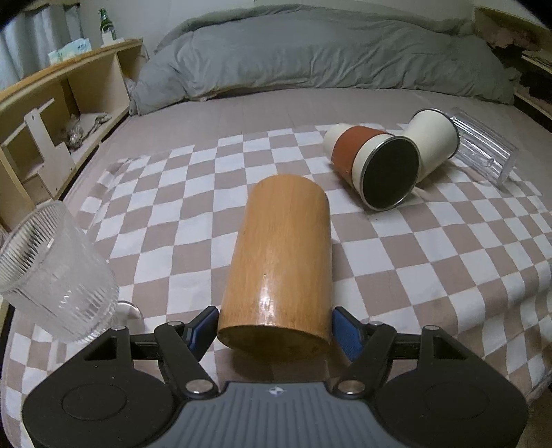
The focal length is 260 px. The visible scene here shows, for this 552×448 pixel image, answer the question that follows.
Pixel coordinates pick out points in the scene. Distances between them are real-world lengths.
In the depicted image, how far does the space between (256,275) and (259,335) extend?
31 mm

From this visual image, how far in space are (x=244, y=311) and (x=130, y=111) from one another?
979 mm

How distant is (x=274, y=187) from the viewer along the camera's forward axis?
176mm

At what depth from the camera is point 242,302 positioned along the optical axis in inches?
5.08

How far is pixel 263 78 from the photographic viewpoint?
765 mm

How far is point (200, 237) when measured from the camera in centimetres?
25.5

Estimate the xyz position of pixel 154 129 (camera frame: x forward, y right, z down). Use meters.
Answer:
(0.639, -0.361, -0.363)

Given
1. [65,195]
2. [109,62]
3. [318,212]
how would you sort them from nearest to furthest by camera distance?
[318,212]
[65,195]
[109,62]

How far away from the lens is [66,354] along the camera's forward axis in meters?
0.18

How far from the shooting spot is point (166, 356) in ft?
0.25

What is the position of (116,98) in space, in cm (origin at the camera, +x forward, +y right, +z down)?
(75.6, -64.8, -62.1)

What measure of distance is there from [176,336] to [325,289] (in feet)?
0.28

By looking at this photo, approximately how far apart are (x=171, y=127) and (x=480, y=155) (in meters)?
0.73

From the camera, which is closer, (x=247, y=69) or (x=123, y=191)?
(x=123, y=191)

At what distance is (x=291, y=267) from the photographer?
13.8cm

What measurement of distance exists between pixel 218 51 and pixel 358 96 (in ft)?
1.73

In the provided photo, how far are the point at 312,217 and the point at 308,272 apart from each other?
4.2 cm

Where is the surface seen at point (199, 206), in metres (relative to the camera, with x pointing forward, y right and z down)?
(0.287, -0.089, -0.052)

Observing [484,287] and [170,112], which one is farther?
[170,112]

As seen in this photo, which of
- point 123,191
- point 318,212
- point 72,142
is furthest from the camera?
point 72,142

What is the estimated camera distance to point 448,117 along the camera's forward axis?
0.855ft

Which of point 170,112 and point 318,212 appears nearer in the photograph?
point 318,212

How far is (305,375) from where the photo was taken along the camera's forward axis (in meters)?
0.17
